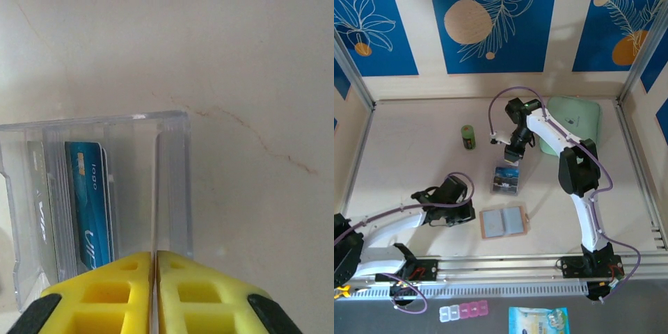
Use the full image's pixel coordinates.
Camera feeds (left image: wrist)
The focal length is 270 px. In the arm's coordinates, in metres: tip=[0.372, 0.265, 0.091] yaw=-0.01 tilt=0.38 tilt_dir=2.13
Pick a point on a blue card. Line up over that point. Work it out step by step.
Blue card: at (90, 202)
Going straight down, the gripper lands at: (178, 206)
Gap right in the image ≈ -0.034 m
Gap up in the image ≈ 0.014 m
Image right, in the arm's axes = (cos(yaw), sin(yaw)) = (cos(-0.01), sin(-0.01)) = (1.000, -0.010)
Image up, in the arm's axes = (-sin(yaw), cos(yaw)) = (0.010, 1.000)
Move = gap right × image right + gap up × image up = -0.034 × (1.000, -0.010) + 0.014 × (0.010, 1.000) = (-0.034, 0.014) m
Goal = tip + move = (0.372, 0.265) + (-0.034, 0.014) = (0.338, 0.279) m
Distance to move = √((-0.034)² + 0.014²) = 0.037 m
Lined up before the move (within 0.02 m)? 0.037 ≥ 0.02, so no
